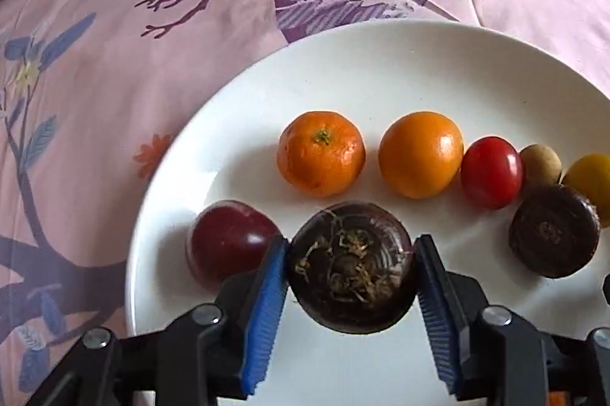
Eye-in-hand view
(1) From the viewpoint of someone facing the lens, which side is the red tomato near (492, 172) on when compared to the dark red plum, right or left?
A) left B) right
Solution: A
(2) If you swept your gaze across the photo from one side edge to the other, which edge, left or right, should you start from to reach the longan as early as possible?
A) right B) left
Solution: A
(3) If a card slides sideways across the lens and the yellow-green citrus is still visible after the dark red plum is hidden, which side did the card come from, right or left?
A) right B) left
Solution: B
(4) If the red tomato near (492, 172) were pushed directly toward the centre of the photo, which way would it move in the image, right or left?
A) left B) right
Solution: A
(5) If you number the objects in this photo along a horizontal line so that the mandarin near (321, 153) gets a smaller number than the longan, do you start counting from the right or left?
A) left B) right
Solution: A
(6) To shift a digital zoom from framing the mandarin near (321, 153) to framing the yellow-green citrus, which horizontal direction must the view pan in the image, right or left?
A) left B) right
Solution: B
